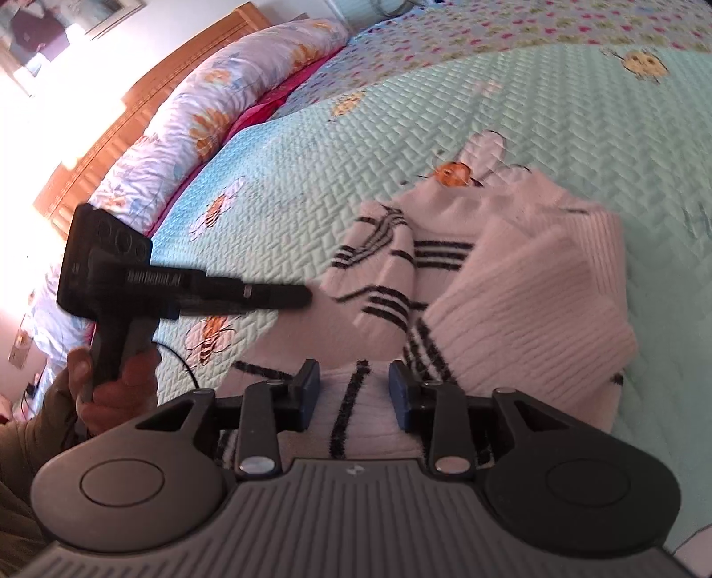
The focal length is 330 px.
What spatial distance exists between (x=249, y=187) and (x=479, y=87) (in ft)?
1.494

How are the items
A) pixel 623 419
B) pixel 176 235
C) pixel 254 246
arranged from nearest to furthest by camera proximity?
pixel 623 419
pixel 254 246
pixel 176 235

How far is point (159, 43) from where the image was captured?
101.9cm

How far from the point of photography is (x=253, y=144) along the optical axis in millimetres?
800

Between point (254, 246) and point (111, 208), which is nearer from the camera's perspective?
point (254, 246)

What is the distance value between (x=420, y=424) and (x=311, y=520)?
0.051 metres

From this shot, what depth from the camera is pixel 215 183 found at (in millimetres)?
776

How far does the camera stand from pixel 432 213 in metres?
0.259

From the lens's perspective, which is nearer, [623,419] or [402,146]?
[623,419]

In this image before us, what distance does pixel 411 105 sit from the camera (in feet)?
1.397

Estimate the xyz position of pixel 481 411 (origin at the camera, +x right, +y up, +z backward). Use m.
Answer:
(0.033, -0.033, -0.079)

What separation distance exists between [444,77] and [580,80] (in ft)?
0.747

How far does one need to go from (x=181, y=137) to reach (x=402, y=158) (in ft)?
2.652

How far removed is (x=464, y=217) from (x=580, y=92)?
9.01 inches

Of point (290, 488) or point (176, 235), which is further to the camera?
point (176, 235)

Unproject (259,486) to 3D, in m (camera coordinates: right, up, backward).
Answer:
(-0.017, -0.035, -0.049)

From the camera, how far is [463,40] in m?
0.526

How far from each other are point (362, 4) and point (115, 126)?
5.425 feet

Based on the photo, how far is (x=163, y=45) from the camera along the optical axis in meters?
1.040

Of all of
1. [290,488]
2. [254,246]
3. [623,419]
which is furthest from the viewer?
[254,246]

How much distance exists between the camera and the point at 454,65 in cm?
44.3

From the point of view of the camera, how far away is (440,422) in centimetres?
7.1

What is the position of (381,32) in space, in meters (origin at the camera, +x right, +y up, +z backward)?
(0.094, 0.967, -0.978)
